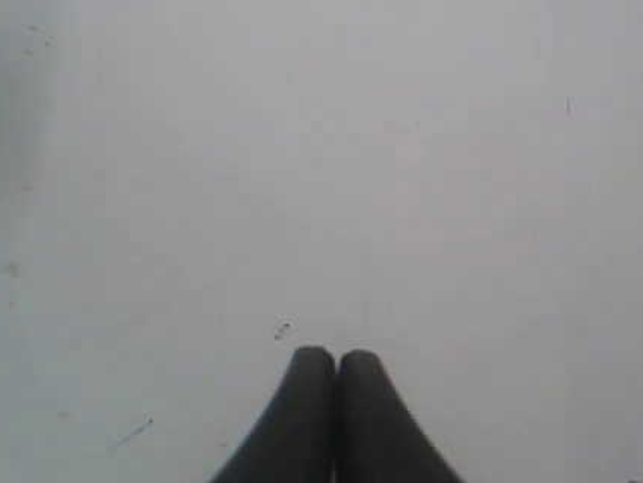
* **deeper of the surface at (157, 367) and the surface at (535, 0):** the surface at (535, 0)
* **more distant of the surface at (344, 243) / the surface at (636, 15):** the surface at (636, 15)
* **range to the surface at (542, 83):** 355 mm
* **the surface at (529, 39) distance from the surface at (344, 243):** 144 mm
